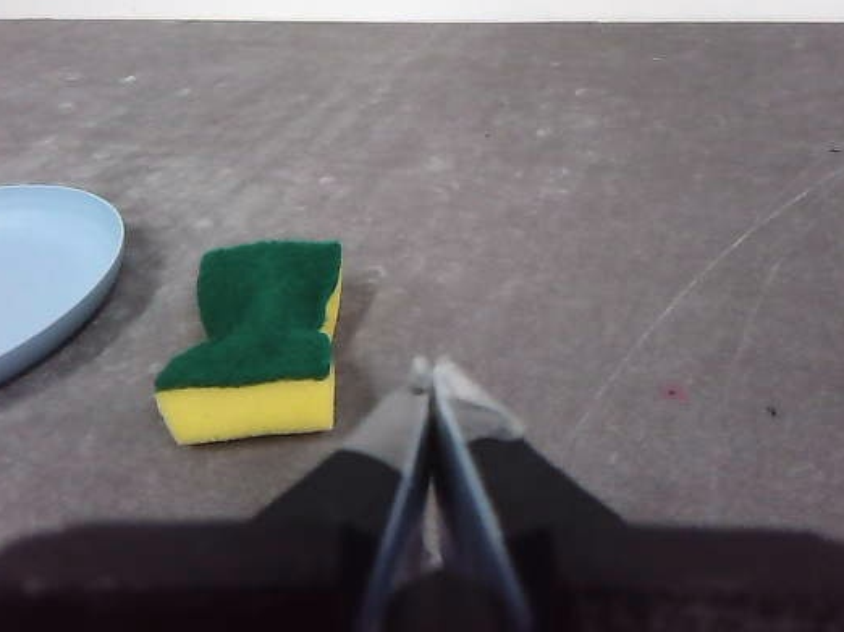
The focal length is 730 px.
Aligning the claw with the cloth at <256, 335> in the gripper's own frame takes 7.2 cm to the left and 7.1 cm down.
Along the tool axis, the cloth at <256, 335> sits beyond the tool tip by 14.8 cm.
